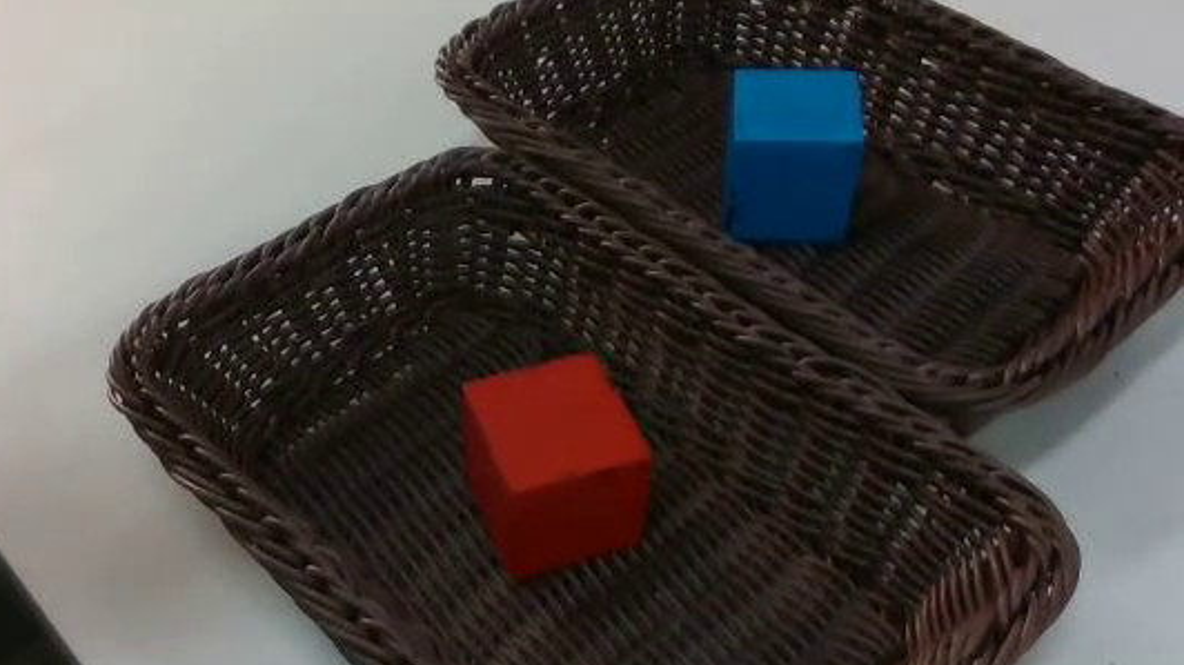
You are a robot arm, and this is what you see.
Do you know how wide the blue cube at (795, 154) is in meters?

Something like 0.052 m.

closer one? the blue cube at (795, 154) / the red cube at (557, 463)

The red cube sits closer.

